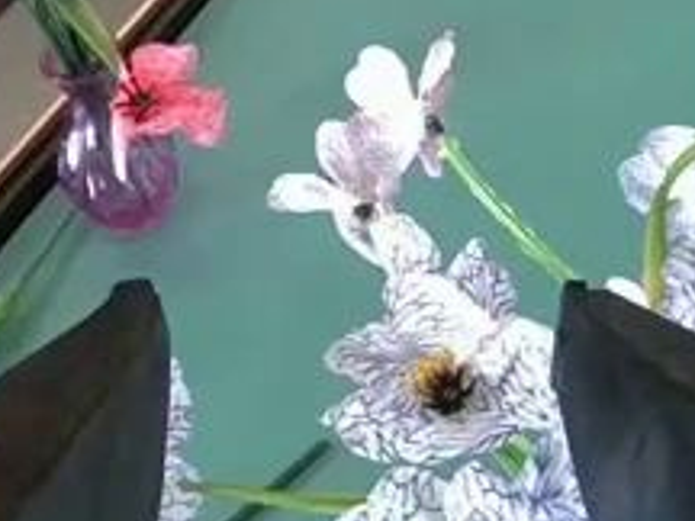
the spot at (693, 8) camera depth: 23.6 in
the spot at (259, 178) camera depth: 21.8 in
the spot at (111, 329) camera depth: 3.6 in
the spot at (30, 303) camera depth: 20.4 in
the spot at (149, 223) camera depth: 21.3 in
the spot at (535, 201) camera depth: 20.8 in
